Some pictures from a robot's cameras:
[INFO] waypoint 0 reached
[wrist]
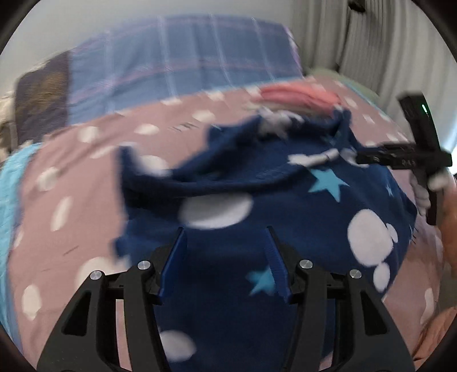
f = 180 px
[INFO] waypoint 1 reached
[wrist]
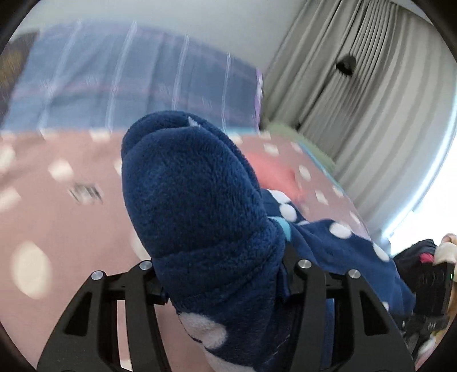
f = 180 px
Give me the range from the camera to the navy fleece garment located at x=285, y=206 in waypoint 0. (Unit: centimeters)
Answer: 16 centimeters
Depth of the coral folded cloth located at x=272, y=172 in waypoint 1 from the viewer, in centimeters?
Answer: 36 centimeters
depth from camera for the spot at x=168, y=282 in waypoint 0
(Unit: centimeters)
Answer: 7 centimeters
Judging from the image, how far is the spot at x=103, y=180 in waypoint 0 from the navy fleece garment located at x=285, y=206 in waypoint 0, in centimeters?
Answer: 28 centimeters
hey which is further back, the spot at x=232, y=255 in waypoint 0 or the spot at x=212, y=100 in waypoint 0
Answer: The spot at x=212, y=100 in waypoint 0
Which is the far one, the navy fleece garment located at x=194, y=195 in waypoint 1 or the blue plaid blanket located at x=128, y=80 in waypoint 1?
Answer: The blue plaid blanket
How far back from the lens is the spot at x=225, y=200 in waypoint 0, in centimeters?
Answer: 16 centimeters
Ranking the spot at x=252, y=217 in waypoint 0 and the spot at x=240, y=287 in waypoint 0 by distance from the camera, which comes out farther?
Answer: The spot at x=252, y=217 in waypoint 0
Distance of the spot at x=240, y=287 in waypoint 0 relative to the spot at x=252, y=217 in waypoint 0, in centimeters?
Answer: 6 centimeters
